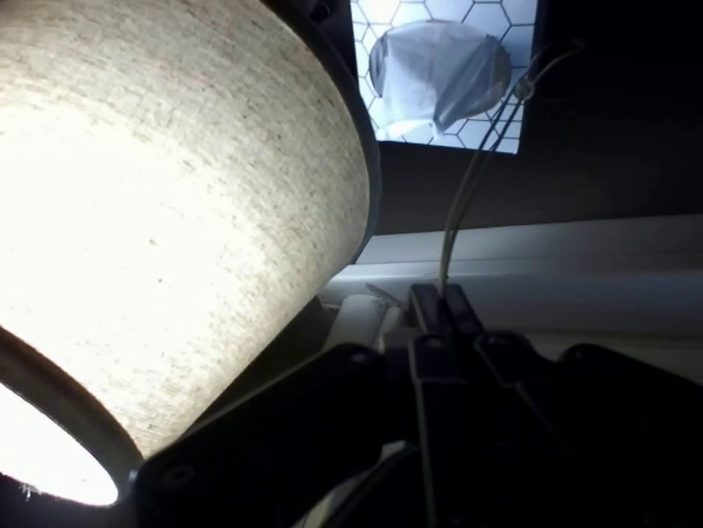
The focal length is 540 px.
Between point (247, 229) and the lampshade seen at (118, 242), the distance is 51 millimetres.
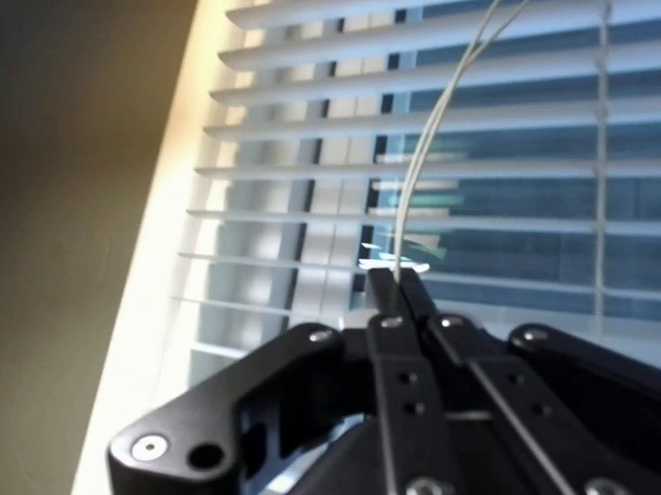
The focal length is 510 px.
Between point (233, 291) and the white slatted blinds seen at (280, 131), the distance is 99 millimetres.
